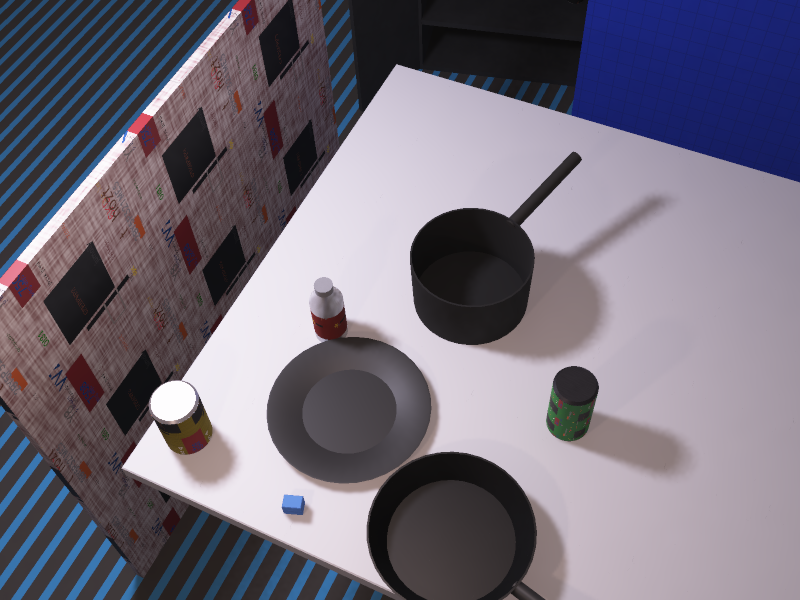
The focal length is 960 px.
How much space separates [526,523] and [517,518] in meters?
0.022

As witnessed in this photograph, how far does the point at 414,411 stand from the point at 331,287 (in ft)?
0.764

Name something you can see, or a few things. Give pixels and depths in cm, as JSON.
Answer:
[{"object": "plate", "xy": [348, 410], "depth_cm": 150.7}]

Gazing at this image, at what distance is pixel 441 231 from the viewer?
1.614 metres

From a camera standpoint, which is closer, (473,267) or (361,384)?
(361,384)

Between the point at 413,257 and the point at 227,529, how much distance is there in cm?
91.8

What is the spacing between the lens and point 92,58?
3.063m

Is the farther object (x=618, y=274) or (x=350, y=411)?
(x=618, y=274)

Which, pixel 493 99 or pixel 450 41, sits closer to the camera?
pixel 493 99

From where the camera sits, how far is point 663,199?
1.732 m

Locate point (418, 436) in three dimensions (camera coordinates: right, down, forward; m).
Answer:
(0.028, 0.209, 1.464)

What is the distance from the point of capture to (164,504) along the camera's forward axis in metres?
2.059

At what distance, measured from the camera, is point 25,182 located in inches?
108.96

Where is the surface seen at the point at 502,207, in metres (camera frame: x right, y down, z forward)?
(0.186, -0.168, 1.736)

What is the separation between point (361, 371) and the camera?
1.547m

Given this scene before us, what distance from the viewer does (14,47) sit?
10.196ft

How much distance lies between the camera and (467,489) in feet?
4.672

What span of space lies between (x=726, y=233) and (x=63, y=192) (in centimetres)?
187.6
